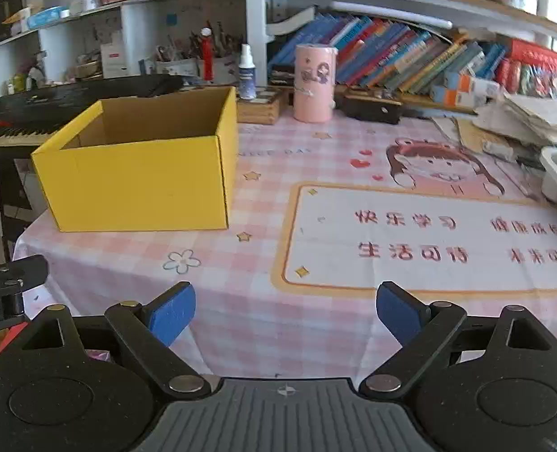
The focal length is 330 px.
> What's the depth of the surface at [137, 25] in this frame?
816 mm.
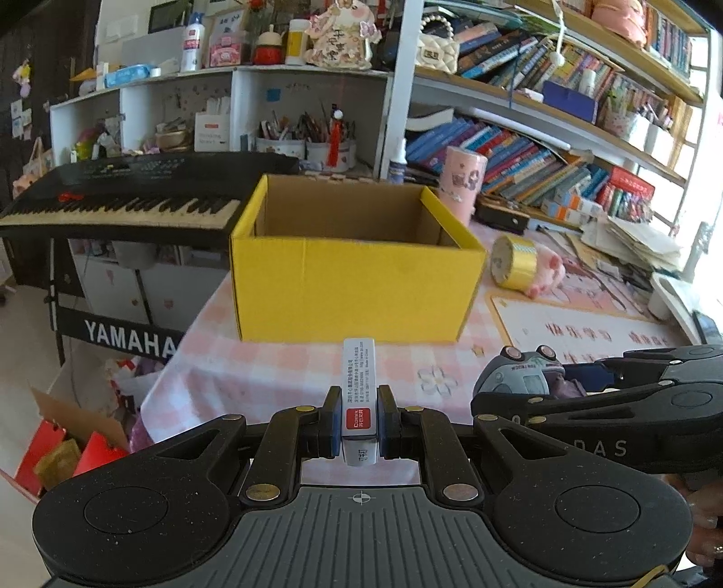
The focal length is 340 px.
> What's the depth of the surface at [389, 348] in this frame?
351 mm.
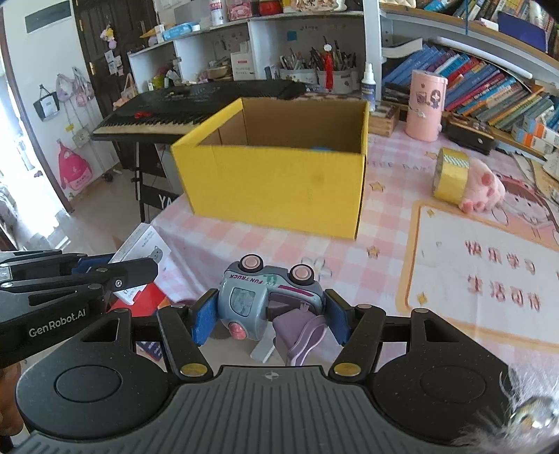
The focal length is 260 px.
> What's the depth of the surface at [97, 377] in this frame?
45 mm.
